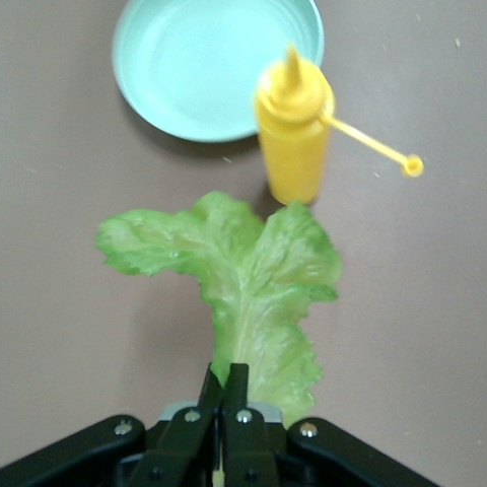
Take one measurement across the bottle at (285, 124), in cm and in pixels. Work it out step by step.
Actual size ≈ 4.1 cm
Edge pixels: (258, 124), (329, 124)
Size in the image = 329 − 258 = 71 px
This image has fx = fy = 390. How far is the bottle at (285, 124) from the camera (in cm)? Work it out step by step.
Depth = focal length × actual size ÷ size in the image = 390 × 4.1 ÷ 71 = 22.5 cm
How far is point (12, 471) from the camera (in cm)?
9.4
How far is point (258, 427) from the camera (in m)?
0.112
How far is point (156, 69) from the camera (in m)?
0.390
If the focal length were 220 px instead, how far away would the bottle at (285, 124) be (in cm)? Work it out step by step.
Depth = focal length × actual size ÷ size in the image = 220 × 4.1 ÷ 71 = 12.7 cm
